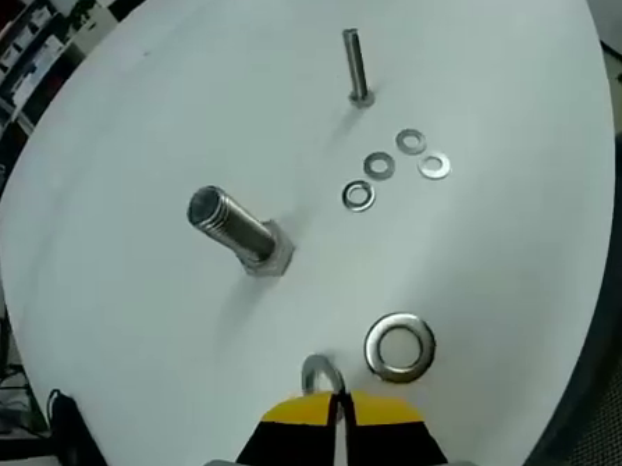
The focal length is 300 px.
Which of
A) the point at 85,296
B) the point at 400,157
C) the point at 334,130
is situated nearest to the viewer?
the point at 400,157

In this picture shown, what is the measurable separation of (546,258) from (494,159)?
0.071 meters

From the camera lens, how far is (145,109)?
11.28 inches

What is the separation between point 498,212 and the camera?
0.148m

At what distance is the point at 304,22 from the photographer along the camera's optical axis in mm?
263

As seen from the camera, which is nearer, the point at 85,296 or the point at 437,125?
the point at 437,125

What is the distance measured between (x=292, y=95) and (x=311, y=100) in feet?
0.062

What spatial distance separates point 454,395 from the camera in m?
0.122

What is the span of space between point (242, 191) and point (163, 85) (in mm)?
224

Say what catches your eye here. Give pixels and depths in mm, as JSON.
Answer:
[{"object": "washer", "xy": [315, 370], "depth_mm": 145}]

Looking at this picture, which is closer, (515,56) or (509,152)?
(509,152)

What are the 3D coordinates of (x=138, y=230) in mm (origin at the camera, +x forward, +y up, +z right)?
(219, 6, -147)

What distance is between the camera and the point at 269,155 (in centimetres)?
20.4

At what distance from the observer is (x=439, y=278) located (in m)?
0.146

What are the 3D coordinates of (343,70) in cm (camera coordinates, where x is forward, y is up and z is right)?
(21.8, 13.6, 2.4)

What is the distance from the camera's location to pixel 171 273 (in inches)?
7.66

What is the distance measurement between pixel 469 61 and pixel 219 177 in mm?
225

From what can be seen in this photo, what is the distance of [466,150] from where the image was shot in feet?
0.545
